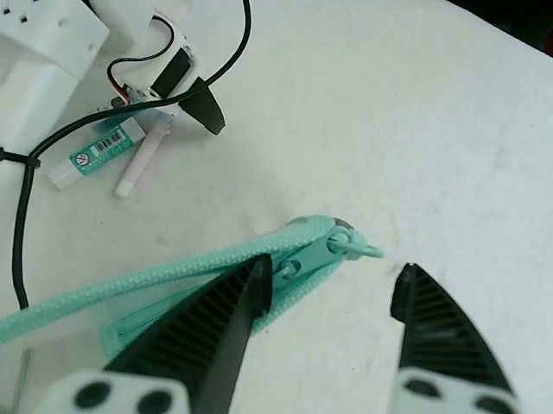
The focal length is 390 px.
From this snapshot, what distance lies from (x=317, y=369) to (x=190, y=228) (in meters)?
0.15

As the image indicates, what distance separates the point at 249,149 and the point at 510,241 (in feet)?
0.75

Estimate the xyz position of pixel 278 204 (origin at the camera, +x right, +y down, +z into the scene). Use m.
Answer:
(-0.006, -0.002, 0.316)

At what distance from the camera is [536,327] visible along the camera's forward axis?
0.32m

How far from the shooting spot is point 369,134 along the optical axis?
0.33 meters

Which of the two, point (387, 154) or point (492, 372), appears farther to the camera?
point (387, 154)

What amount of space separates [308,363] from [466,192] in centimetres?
19.0

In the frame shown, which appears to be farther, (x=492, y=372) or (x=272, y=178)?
(x=272, y=178)

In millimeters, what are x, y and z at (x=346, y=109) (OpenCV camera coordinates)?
(51, -82, 326)

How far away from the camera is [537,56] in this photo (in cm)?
34.1

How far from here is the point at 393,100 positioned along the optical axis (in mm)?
329

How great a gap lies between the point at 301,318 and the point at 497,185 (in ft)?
0.65

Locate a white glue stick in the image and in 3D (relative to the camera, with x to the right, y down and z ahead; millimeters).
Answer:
(91,153), at (-153, -42, 308)

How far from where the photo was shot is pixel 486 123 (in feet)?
1.09

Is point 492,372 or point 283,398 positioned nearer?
point 492,372

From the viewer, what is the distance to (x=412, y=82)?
0.33 meters

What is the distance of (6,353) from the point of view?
0.930ft

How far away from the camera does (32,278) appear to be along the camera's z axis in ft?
0.98
